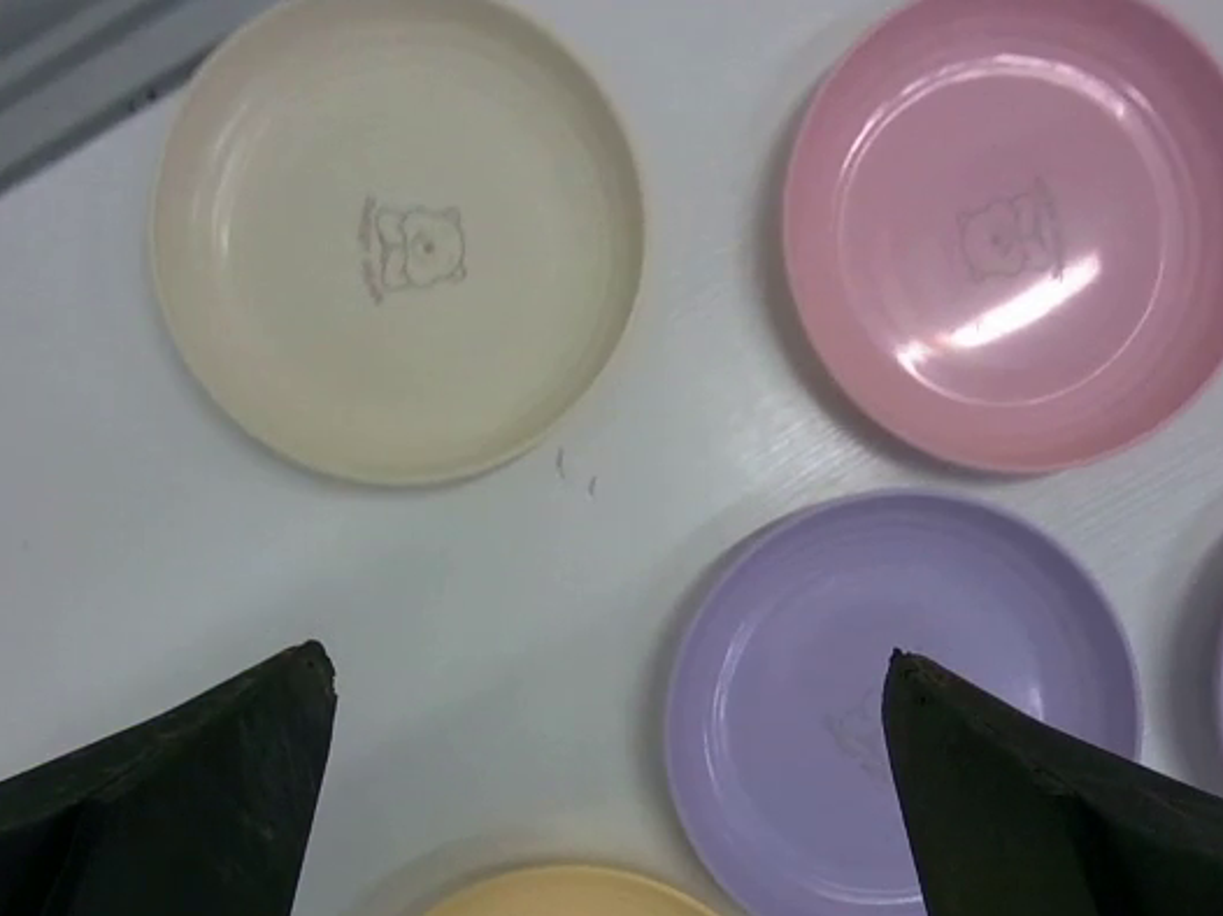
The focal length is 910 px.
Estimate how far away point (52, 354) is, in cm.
38.2
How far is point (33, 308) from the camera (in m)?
0.381
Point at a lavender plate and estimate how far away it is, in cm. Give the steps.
Pixel: (775, 749)
Endpoints: (712, 872), (1050, 542)
Apparent span = √((1050 - 712)² + (872 - 542)²) = 472 px
Physical span ≈ 19.8 cm
Depth = focal length · physical span / apparent span = 910 · 19.8 / 472 = 38.2 cm
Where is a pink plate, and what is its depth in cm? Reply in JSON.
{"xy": [1028, 196], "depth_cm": 38.5}
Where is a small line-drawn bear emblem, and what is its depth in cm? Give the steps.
Pixel: (412, 245)
Endpoints: (363, 251), (463, 251)
Apparent span = 463 - 363 = 100 px
Physical span ≈ 4.2 cm
Depth = focal length · physical span / apparent span = 910 · 4.2 / 100 = 38.2 cm
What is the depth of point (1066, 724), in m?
0.398
